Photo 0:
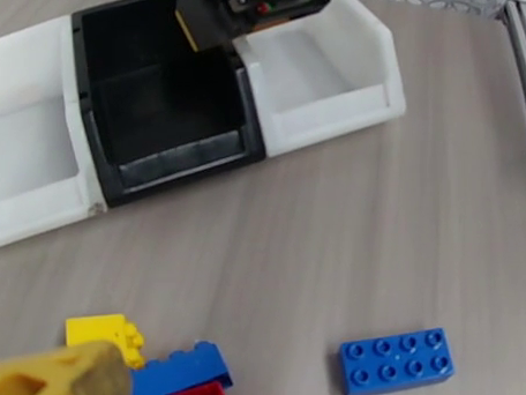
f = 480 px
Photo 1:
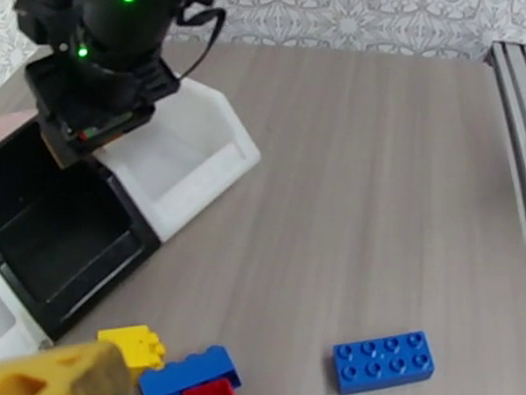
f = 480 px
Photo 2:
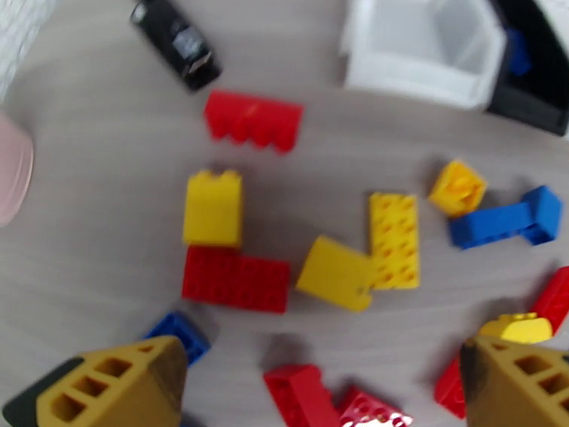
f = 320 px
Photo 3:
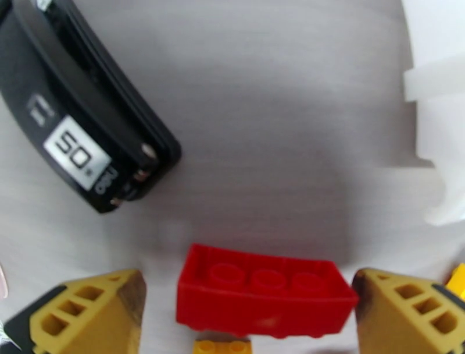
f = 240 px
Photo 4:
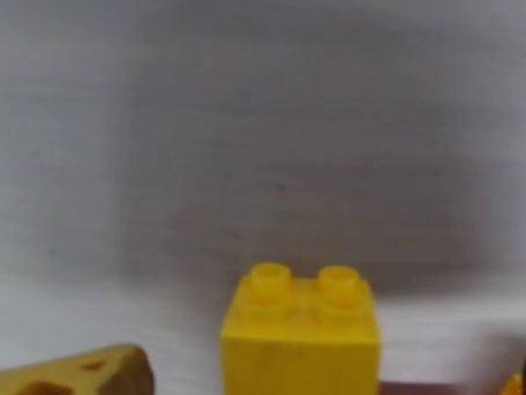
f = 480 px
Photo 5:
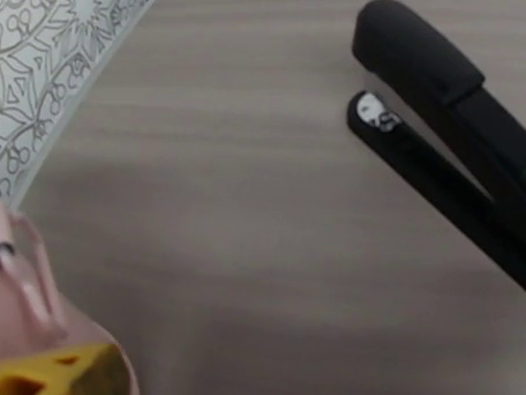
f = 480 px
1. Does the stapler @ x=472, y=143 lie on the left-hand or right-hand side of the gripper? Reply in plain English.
From the hand's current position, the stapler @ x=472, y=143 is to the right.
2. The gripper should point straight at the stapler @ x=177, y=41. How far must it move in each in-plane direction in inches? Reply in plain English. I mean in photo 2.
For a straight-on approach to the stapler @ x=177, y=41, shift the end effector 4.1 inches to the left and 4.2 inches up.
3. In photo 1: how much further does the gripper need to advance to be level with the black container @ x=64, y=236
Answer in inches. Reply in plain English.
Projected onto the approach axis, the distance from the fingertips to the black container @ x=64, y=236 comes to 9.4 inches.
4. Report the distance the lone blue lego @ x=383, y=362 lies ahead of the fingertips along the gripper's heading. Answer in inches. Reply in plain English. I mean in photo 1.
The forward distance from the fingertips along the gripper's axis to the lone blue lego @ x=383, y=362 is 5.3 inches.
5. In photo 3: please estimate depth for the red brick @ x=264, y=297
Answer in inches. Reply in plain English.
The distance from the camera to the red brick @ x=264, y=297 comes out to 2.6 inches.
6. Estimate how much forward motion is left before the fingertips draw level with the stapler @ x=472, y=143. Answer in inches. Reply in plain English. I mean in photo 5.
The approach depth from the fingertips to the stapler @ x=472, y=143 is about 4.0 inches.
